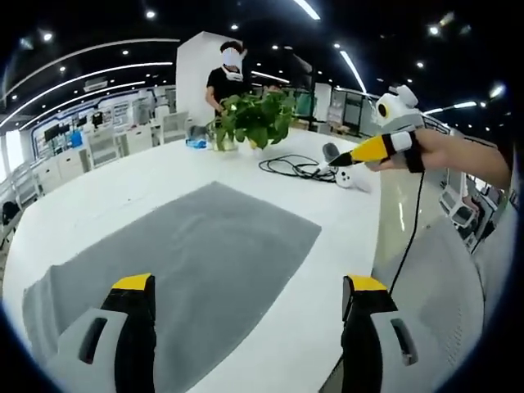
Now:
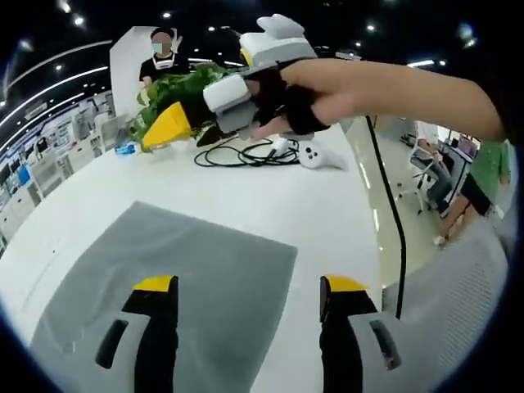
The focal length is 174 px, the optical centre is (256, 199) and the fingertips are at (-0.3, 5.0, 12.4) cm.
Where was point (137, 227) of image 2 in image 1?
[215, 196]
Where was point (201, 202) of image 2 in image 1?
[264, 192]
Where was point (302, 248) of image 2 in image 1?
[326, 229]
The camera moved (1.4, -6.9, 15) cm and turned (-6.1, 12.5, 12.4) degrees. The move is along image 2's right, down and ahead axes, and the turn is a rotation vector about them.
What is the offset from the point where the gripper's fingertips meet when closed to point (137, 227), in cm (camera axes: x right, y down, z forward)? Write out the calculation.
Match in image 1: (215, 196)
Lens distortion: too large to triangulate
Depth ≈ 25.9 cm
Right of the camera ≈ -21.6 cm
Down from the camera ≈ 5.1 cm
From the fingertips = (right, down, depth) - fingertips = (-21.6, 5.1, 25.9) - (-0.3, 5.0, 12.4) = (-21.3, 0.1, 13.5) cm
Between the fingers? no
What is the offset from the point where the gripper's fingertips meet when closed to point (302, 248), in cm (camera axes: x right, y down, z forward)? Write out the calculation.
Match in image 1: (326, 229)
Lens distortion: small
Without the rotation = (326, 229) rotated by (6.1, -12.5, -12.4) degrees = (287, 198)
Parallax in y = 198 - 248 = -50 px
Pixels from centre = 198 - 199 = -1 px
Depth = (focal length · move down - pixels from centre · move ahead) / parallax = (174 · (-6.9) - (-1) · 15) / (-50) = (-1200.6 - (-15)) / (-50) = -1185.6 / (-50) = 23.7 cm
Right of the camera ≈ 6.6 cm
Down from the camera ≈ 7.1 cm
From the fingertips = (right, down, depth) - fingertips = (6.6, 7.1, 23.7) - (-0.3, 5.0, 12.4) = (6.9, 2.1, 11.3) cm
Between the fingers? no
